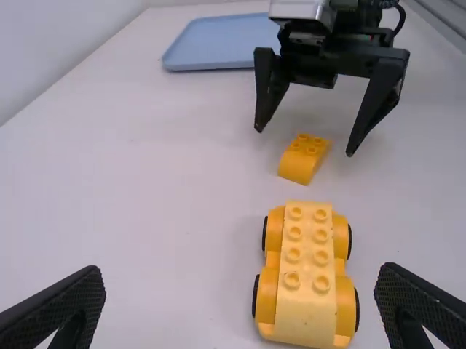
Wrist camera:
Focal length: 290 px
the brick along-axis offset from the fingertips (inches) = 7
